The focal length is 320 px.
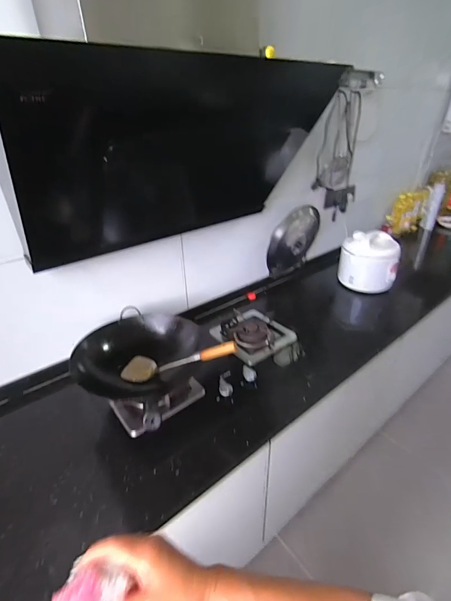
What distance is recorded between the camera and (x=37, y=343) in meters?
1.06

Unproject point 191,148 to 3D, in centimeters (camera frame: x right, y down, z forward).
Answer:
(-11.1, -49.2, 105.0)

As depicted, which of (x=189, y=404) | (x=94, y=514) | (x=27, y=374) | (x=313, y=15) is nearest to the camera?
(x=94, y=514)

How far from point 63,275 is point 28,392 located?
38.3 centimetres

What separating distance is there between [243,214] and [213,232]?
130mm

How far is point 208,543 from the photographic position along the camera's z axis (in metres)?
1.26

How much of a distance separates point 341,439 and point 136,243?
136.3cm

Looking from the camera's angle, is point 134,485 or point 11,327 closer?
point 134,485

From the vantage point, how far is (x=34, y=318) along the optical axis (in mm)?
1030

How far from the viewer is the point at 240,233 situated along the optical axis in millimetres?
1296

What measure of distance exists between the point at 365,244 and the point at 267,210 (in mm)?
514

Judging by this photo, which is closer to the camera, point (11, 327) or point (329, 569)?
point (11, 327)

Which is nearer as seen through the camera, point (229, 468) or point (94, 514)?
point (94, 514)

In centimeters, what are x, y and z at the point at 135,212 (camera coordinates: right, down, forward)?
(-29.8, -29.1, 107.3)

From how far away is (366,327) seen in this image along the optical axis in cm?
164.8

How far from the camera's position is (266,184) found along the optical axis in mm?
1131

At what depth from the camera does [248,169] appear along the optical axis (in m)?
1.09

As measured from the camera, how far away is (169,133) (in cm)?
101.6

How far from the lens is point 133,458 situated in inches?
31.86

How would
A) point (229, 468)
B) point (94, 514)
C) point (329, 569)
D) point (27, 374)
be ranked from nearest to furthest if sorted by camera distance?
point (94, 514) → point (229, 468) → point (27, 374) → point (329, 569)

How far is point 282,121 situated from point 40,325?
99.0cm

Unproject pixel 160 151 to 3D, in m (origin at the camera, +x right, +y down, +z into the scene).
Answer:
(-0.208, -0.472, 1.028)

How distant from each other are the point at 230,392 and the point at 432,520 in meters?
1.08
